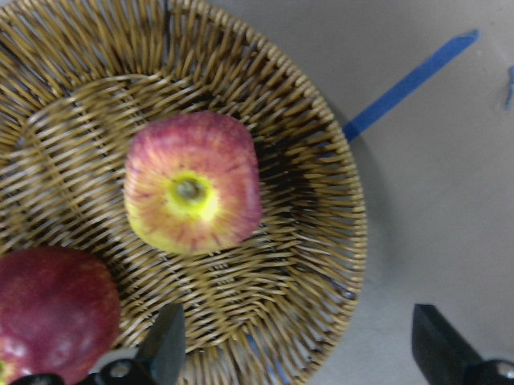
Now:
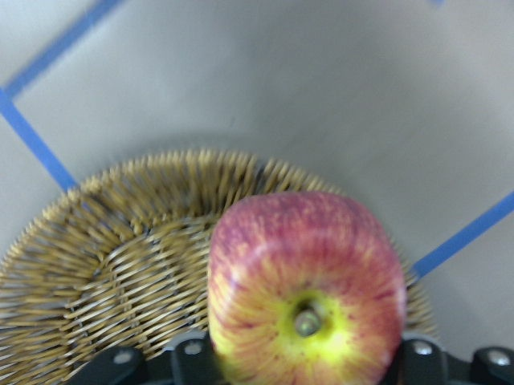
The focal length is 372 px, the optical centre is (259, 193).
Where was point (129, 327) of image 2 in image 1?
[60, 196]
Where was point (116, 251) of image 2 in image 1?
[37, 114]
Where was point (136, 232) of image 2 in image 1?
[55, 93]
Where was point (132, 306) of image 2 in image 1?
[61, 174]
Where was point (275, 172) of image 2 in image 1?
[179, 4]
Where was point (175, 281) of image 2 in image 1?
[101, 145]
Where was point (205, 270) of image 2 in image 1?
[129, 132]
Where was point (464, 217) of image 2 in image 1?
[395, 74]
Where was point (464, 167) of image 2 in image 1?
[394, 19]
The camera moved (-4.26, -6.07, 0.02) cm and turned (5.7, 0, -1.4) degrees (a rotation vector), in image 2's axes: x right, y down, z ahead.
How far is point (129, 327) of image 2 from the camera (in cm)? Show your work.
In image 1: (60, 196)
Lens distortion: small
Corrected for the turn = (60, 196) rotated by (-5.7, 0, 1.4) degrees = (59, 228)
Parallax in y = 228 − 327 = -99 px
Pixels from centre = 228 − 193 = 35 px
Depth = (focal length × move down − pixels from centre × move ahead) ÷ parallax = (372 × (-6.07) − 35 × 0.02) ÷ (-99) = (-2258.04 − 0.7) ÷ (-99) = -2258.74 ÷ (-99) = 22.8 cm
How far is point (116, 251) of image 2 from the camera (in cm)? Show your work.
In image 1: (37, 114)
Lens distortion: small
Corrected for the turn = (37, 114) rotated by (-5.7, 0, 1.4) degrees = (42, 147)
Parallax in y = 147 − 251 = -104 px
Pixels from centre = 147 − 193 = -46 px
Depth = (focal length × move down − pixels from centre × move ahead) ÷ parallax = (372 × (-6.07) − (-46) × 0.02) ÷ (-104) = (-2258.04 − (-0.92)) ÷ (-104) = -2257.12 ÷ (-104) = 21.7 cm
